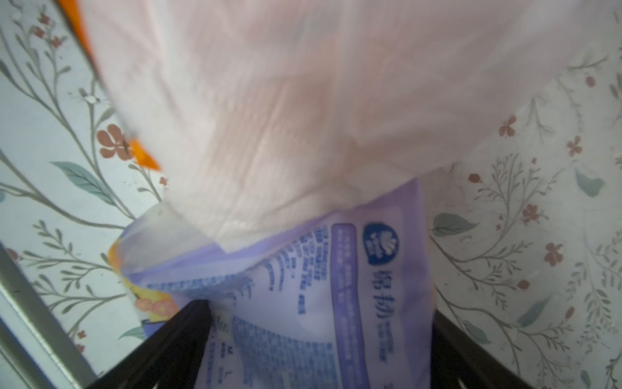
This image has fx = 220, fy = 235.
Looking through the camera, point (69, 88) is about 9.8 centimeters away.
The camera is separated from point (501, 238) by 14.3 centimeters.
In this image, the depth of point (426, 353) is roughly 7.4 centimeters.
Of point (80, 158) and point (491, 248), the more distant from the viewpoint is point (491, 248).
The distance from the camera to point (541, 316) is 15.6 centimeters.
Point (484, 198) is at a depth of 13.8 centimeters.
